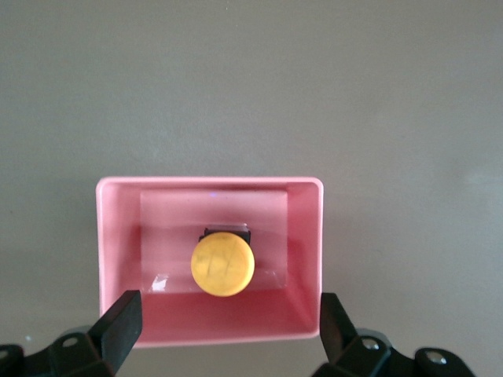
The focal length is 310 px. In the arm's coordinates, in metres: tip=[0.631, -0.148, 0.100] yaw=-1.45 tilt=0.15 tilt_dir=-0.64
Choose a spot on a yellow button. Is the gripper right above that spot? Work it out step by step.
Yellow button: pixel (222, 263)
Going straight down, the gripper lands at: (231, 289)
Gap right in the picture ~ -0.005 m
Gap up in the picture ~ 0.016 m
Picture right, in the arm's axes = (cos(yaw), sin(yaw)) = (cos(-1.45), sin(-1.45)) = (0.121, -0.993)
Picture up, in the arm's axes = (-sin(yaw), cos(yaw)) = (0.993, 0.121)
Move = gap right * picture right + gap up * picture up = -0.005 * (0.121, -0.993) + 0.016 * (0.993, 0.121) = (0.015, 0.007) m
New position = tip + move = (0.631, -0.148) + (0.015, 0.007) = (0.646, -0.141) m
Distance to move = sqrt(0.015**2 + 0.007**2) = 0.017 m
Lined up (within 0.02 m)? 0.017 < 0.02, so yes
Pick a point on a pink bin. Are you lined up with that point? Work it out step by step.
Pink bin: pixel (152, 217)
Going straight down, the gripper lands at: (231, 289)
Gap right in the picture ~ -0.062 m
Gap up in the picture ~ 0.036 m
Picture right, in the arm's axes = (cos(yaw), sin(yaw)) = (cos(-1.45), sin(-1.45)) = (0.121, -0.993)
Picture up, in the arm's axes = (-sin(yaw), cos(yaw)) = (0.993, 0.121)
Move = gap right * picture right + gap up * picture up = -0.062 * (0.121, -0.993) + 0.036 * (0.993, 0.121) = (0.028, 0.066) m
New position = tip + move = (0.631, -0.148) + (0.028, 0.066) = (0.659, -0.082) m
Distance to move = sqrt(0.028**2 + 0.066**2) = 0.072 m
Lined up (within 0.02 m)? 0.072 >= 0.02, so no
